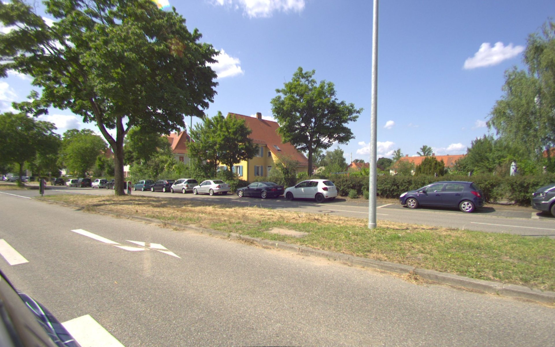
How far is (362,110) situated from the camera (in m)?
23.0

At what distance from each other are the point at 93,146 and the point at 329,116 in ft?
190

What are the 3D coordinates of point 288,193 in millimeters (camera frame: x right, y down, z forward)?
(1086, 1520, 21005)

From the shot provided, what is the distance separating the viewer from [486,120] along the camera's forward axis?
2866 cm

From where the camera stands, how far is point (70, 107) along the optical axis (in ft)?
62.5

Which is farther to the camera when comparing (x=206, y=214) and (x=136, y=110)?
(x=136, y=110)

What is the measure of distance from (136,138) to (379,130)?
42231 mm

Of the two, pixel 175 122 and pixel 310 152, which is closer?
pixel 175 122

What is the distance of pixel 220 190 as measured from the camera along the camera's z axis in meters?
26.8

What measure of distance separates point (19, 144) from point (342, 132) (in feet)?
136

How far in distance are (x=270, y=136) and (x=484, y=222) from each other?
37080 mm

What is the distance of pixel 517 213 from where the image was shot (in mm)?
12992

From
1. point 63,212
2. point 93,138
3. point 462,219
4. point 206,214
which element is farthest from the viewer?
point 93,138

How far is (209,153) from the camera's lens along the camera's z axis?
30.5 meters

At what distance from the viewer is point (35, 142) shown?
3956 centimetres

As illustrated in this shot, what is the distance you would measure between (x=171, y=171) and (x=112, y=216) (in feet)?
92.4

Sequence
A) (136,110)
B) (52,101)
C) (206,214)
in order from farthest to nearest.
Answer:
1. (52,101)
2. (136,110)
3. (206,214)

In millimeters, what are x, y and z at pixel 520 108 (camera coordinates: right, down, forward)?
(19474, -4857, 22689)

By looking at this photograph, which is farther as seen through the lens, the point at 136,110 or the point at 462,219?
the point at 136,110

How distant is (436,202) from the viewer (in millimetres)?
14840

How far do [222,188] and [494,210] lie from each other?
797 inches

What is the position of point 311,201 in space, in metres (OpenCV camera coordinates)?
(2.64, 1.97, 19.85)

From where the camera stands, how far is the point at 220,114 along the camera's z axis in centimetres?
3197
